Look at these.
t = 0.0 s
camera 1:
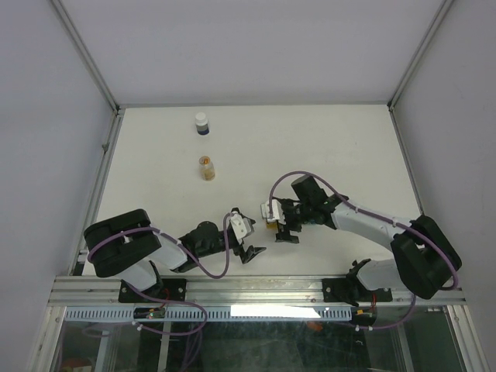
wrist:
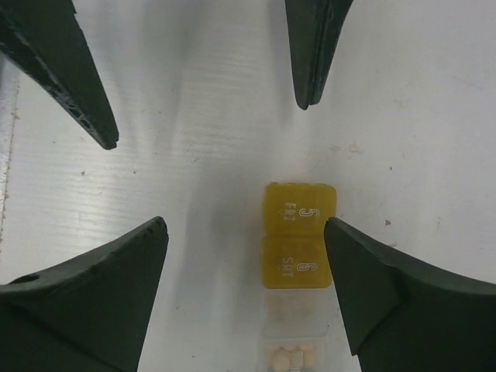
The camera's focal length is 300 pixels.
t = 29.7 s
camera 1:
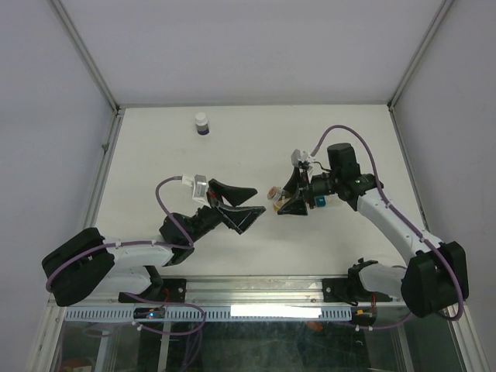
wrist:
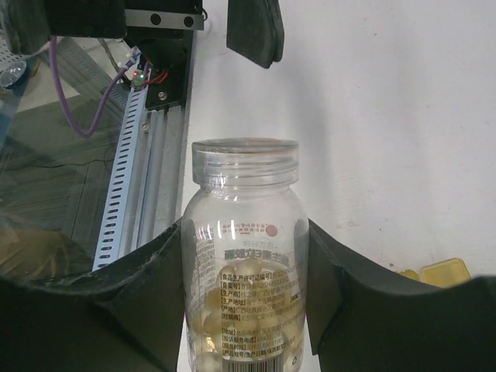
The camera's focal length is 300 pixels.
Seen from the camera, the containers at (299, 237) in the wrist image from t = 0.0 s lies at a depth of 16.5 centimeters.
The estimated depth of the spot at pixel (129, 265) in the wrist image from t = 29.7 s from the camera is 8.7 centimeters.
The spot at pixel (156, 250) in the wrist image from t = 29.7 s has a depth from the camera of 9.9 centimeters.
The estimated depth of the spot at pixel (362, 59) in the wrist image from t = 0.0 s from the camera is 19.0 centimeters.
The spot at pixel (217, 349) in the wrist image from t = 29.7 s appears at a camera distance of 10.4 centimeters.
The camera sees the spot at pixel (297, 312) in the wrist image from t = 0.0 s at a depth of 19.1 centimeters.
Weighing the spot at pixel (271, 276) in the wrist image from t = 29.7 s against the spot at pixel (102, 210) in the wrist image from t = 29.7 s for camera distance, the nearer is the spot at pixel (271, 276) in the wrist image from t = 29.7 s.
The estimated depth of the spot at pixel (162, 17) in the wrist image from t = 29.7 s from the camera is 18.4 centimeters.
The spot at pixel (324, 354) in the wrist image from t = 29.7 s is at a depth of 9.8 centimeters.
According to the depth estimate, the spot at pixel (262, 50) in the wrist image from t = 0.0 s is 18.3 centimeters from the camera.
